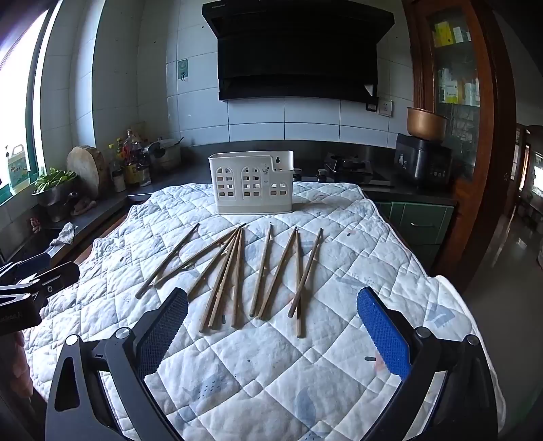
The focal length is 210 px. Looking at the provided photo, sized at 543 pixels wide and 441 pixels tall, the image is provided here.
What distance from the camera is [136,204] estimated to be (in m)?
0.822

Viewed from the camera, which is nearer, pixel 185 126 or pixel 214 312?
pixel 214 312

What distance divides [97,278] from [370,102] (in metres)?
1.402

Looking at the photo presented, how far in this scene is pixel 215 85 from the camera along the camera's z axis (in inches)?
39.57

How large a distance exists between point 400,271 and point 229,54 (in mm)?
1247

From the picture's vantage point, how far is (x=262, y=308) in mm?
263

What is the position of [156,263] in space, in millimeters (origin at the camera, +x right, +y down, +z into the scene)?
(-214, 61, 347)

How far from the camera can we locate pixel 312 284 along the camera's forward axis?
30.5cm

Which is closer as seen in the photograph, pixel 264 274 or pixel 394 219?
pixel 264 274

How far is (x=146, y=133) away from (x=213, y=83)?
584 mm

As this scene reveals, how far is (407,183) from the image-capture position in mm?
847

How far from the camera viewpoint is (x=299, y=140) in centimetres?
114.8

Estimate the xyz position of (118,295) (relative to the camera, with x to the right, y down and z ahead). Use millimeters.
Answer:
(-254, 109, 271)

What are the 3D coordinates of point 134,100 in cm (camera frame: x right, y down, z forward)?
(-93.2, -89.1, 99.5)

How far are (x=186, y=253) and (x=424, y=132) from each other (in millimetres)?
1072

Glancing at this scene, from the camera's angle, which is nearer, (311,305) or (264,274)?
(311,305)

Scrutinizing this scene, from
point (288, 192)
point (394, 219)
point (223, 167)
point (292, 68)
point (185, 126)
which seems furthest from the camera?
point (185, 126)

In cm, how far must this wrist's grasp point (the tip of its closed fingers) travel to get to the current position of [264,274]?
20.2

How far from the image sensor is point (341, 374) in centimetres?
17.7

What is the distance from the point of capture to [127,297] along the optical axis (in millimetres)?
268

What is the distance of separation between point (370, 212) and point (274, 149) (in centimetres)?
83.4

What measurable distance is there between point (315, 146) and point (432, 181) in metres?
0.695

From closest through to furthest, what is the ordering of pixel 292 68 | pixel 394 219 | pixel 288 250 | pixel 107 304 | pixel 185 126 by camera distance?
pixel 107 304
pixel 288 250
pixel 394 219
pixel 292 68
pixel 185 126

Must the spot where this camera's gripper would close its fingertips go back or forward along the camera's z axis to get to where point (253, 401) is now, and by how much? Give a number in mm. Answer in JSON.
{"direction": "forward", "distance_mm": 26}

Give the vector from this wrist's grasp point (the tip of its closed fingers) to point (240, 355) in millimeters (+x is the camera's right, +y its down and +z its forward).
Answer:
(-35, 104, 75)

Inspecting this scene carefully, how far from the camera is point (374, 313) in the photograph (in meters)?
0.086

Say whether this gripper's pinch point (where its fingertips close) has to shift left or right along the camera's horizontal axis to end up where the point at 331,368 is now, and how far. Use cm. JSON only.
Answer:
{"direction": "right", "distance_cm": 6.5}
